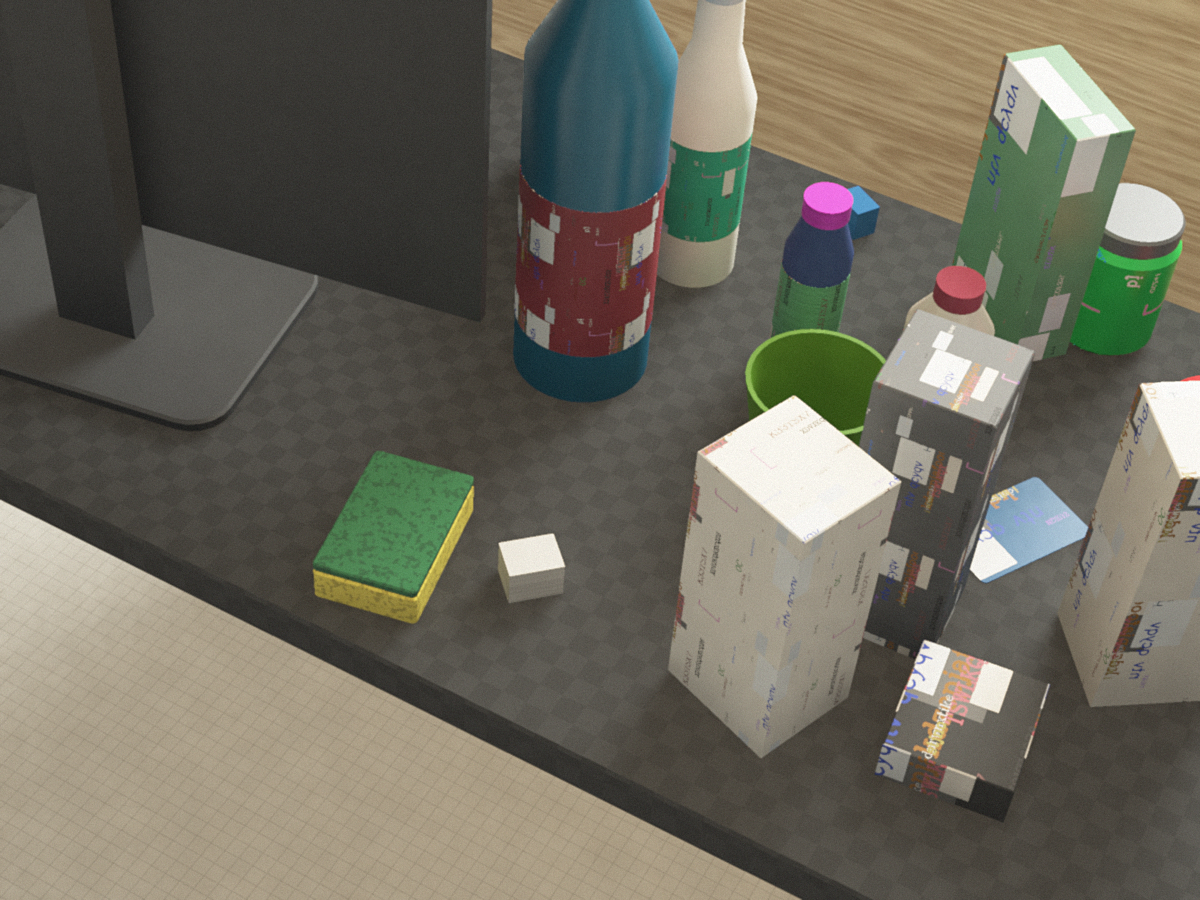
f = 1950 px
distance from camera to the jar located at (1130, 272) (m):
1.2
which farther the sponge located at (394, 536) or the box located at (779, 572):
sponge
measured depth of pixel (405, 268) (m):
1.2
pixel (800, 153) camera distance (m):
1.8
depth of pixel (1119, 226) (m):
1.2
